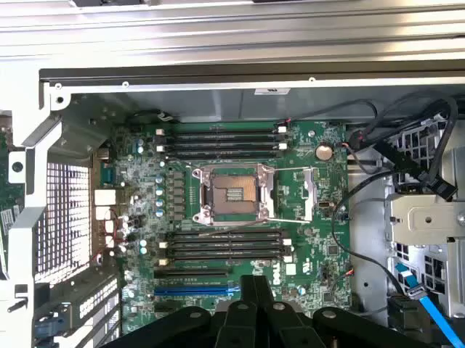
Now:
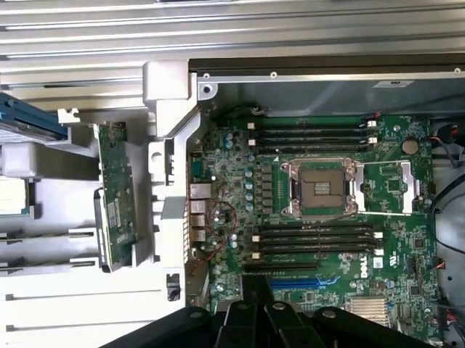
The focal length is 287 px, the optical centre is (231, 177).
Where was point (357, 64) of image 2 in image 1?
[210, 73]
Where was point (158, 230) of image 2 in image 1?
[74, 235]
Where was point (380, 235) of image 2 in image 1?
[288, 242]
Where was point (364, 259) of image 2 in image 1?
[277, 265]
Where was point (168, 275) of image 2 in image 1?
[16, 285]
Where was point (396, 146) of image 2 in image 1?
[311, 151]
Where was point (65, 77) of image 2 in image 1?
out of view
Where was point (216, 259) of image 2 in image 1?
[128, 264]
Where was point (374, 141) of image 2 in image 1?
[284, 146]
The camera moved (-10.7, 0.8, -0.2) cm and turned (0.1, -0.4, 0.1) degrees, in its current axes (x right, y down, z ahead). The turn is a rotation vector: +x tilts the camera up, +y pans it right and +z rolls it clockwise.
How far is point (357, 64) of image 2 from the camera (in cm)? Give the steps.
In image 1: (210, 73)
Lens distortion: small
With the camera's turn undone = (210, 73) rotated by (-0.1, 0.4, -0.1) degrees = (212, 74)
Disparity in x = 212 - 357 = -145 px
Pixels from centre = 212 - 231 = -19 px
Depth = (focal length · move right - pixels from centre · move ahead) / disparity = (287 · (-10.7) - (-19) · (-0.2)) / (-145) = (-3070.9 - 3.8) / (-145) = -3074.7 / (-145) = 21.2 cm
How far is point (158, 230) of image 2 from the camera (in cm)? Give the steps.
In image 1: (74, 235)
Lens distortion: small
With the camera's turn undone = (74, 235) rotated by (-0.1, 0.4, -0.1) degrees = (77, 236)
Disparity in x = 77 - 158 = -81 px
Pixels from centre = 77 - 231 = -154 px
Depth = (focal length · move right - pixels from centre · move ahead) / disparity = (287 · (-10.7) - (-154) · (-0.2)) / (-81) = (-3070.9 - 30.8) / (-81) = -3101.7 / (-81) = 38.3 cm
